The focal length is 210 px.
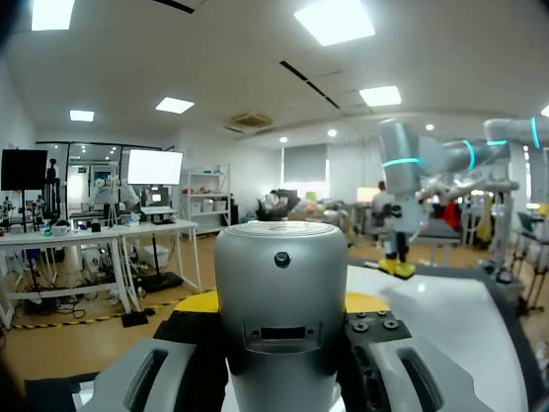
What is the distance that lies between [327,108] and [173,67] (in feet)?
8.95

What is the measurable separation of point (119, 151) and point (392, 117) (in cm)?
640.7

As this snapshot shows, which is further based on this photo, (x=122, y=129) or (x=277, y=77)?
(x=122, y=129)

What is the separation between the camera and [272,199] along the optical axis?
18.777 feet

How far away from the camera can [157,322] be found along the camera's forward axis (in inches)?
52.56

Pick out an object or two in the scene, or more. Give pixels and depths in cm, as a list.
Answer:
- probe (281, 324): 6.5 cm

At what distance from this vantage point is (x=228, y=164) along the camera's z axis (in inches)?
205.51

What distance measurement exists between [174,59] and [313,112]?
9.041 ft

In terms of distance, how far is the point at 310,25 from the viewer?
1334 millimetres

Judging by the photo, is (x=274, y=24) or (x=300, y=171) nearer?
(x=274, y=24)

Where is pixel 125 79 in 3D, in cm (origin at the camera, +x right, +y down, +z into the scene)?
(-215.8, -177.5, 200.3)

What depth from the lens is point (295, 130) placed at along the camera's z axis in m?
4.62

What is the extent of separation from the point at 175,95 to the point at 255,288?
370.8 centimetres

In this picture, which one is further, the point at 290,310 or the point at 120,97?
the point at 120,97

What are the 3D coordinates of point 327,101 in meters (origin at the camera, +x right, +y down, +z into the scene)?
(0.889, -1.802, 3.196)

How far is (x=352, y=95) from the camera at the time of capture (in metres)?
2.87

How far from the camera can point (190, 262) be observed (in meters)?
2.92

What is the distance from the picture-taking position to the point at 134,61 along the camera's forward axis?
167.6 centimetres
